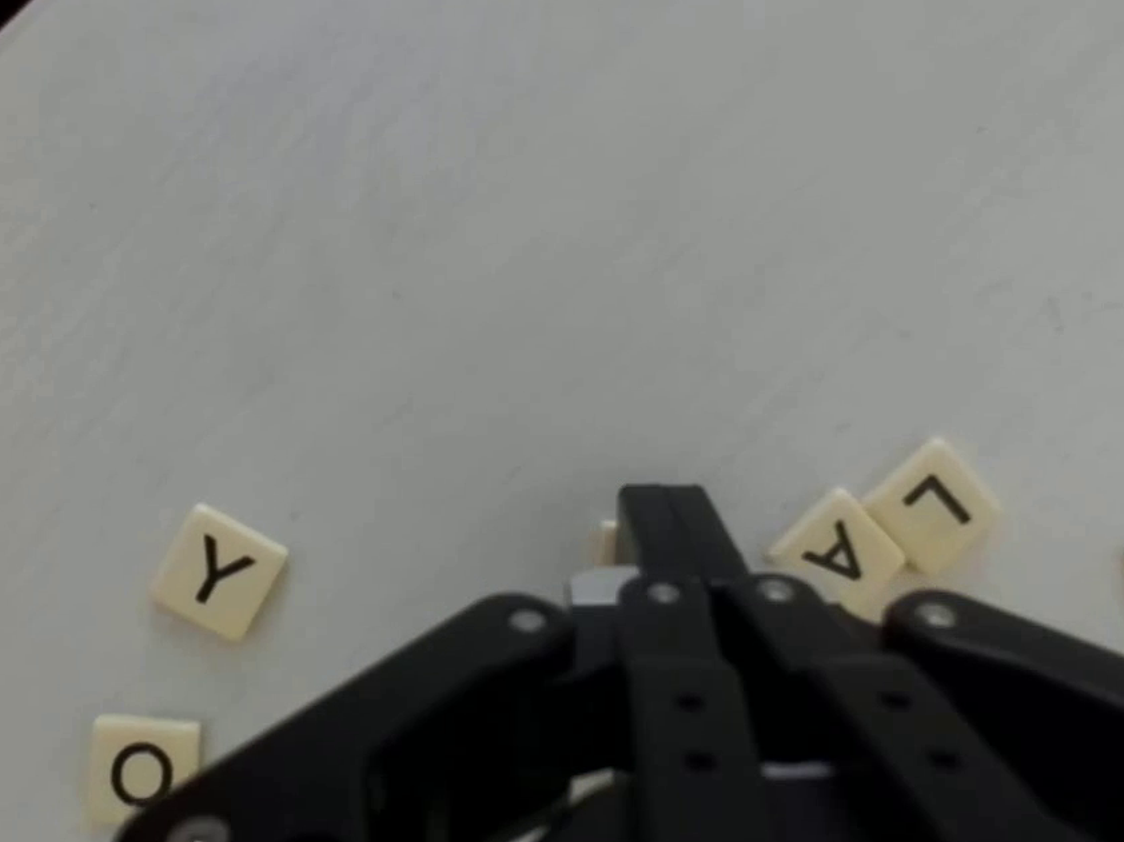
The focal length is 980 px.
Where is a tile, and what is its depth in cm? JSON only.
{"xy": [223, 566], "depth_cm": 17.2}
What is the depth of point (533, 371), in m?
0.18
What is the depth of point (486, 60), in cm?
17.4
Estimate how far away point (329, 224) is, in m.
0.17
